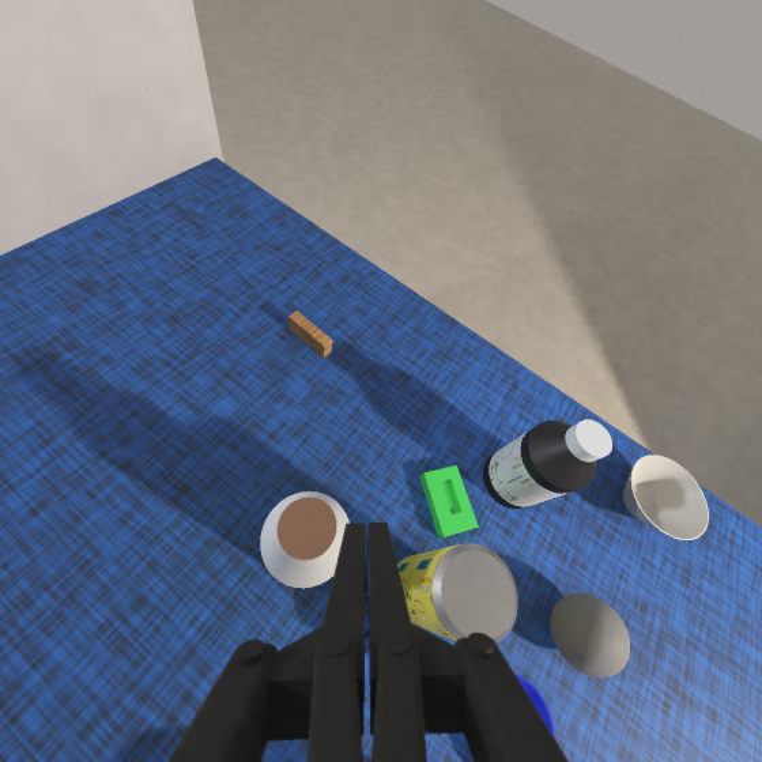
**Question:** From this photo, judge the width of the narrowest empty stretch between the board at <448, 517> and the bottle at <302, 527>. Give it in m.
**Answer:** 0.095

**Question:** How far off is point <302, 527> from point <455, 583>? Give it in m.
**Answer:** 0.096

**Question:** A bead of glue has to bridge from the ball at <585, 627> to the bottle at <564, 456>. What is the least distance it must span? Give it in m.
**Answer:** 0.078

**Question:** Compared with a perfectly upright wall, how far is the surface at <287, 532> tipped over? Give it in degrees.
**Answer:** 90

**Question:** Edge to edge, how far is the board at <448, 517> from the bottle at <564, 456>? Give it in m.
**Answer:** 0.030

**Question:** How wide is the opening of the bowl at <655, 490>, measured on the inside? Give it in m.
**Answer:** 0.082

